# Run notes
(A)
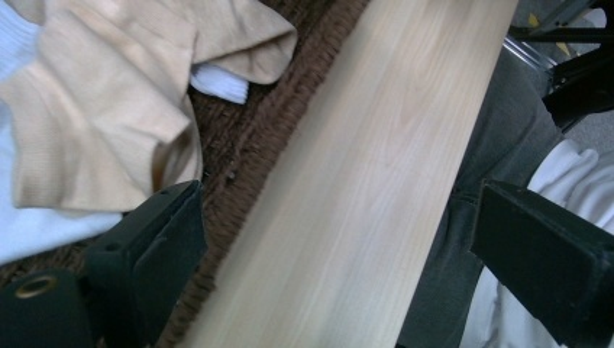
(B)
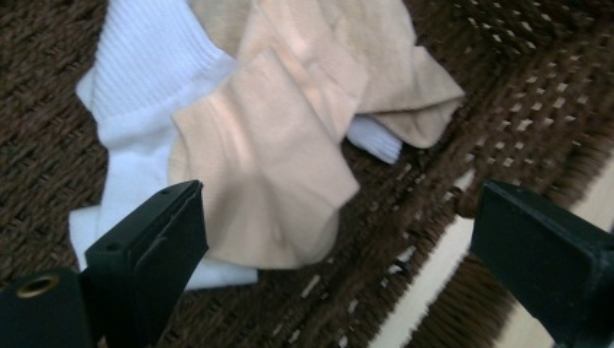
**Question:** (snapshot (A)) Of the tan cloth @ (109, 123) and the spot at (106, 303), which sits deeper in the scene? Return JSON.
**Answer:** {"result": "tan cloth @ (109, 123)"}

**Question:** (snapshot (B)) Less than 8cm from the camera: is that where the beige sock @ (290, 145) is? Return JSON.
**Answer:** {"result": false}

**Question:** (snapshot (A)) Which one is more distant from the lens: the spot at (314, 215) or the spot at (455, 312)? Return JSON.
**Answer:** {"result": "spot at (455, 312)"}

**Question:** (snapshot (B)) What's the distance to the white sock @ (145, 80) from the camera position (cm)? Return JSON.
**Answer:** {"result_cm": 15.3}

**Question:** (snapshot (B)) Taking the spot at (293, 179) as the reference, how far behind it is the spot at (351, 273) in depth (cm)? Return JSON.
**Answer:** {"result_cm": 2.3}

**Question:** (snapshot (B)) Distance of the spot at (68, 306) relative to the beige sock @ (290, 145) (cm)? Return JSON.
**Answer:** {"result_cm": 10.7}

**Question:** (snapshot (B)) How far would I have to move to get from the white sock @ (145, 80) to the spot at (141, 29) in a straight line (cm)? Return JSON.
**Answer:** {"result_cm": 2.4}

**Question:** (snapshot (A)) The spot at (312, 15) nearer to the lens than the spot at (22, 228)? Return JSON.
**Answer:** {"result": false}

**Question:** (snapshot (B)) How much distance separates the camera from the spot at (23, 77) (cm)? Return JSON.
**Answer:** {"result_cm": 15.9}

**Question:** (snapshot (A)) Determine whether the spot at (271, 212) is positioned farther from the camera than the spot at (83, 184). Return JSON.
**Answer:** {"result": true}

